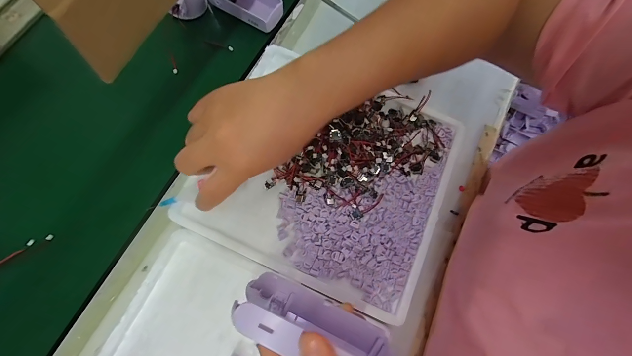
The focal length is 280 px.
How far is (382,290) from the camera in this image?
29.9cm

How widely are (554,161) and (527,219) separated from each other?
6.1 cm

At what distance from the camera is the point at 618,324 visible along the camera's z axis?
0.16 meters

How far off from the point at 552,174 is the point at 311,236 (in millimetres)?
217

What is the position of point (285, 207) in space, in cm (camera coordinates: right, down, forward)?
(-3.5, 3.3, 31.7)

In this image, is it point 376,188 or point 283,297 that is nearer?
point 283,297

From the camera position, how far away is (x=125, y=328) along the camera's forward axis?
0.28 metres

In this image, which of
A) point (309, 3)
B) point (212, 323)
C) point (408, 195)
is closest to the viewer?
point (212, 323)

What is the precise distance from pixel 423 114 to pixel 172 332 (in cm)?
37.6

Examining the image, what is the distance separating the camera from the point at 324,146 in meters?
0.31

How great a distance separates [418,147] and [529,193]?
0.14 metres

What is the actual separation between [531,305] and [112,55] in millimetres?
679

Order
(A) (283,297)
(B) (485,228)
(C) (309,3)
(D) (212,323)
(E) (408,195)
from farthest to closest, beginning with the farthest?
(C) (309,3)
(E) (408,195)
(D) (212,323)
(B) (485,228)
(A) (283,297)

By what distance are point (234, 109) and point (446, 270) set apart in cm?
28.5

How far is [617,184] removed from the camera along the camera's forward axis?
0.565ft

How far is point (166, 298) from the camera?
0.29m

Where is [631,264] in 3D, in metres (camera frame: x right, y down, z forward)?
(0.180, 0.049, 0.160)

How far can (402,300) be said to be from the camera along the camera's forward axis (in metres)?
0.29

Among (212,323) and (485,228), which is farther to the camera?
(212,323)

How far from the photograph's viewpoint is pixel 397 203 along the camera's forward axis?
32.4 centimetres

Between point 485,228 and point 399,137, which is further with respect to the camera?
point 399,137

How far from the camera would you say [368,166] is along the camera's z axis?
320 mm

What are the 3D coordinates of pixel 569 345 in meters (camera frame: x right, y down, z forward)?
(0.153, 0.101, 0.170)
